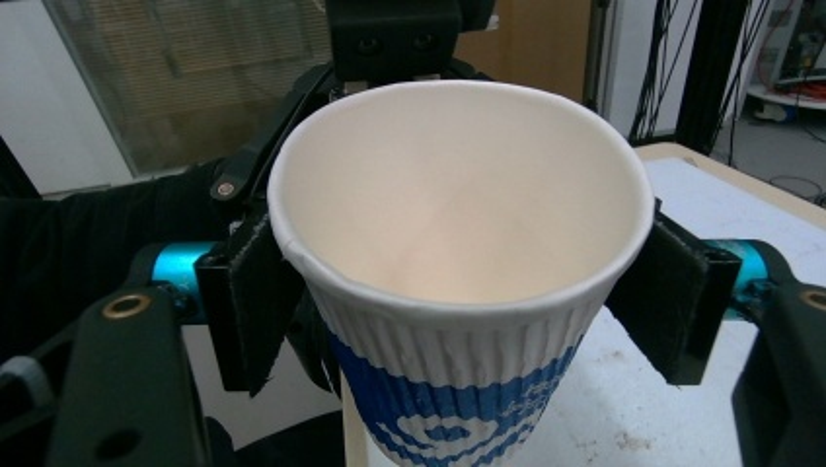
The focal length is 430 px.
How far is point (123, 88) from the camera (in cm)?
209.1
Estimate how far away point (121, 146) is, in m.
2.22
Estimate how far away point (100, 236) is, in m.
0.29
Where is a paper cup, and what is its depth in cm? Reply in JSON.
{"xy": [460, 195], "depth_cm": 10.7}
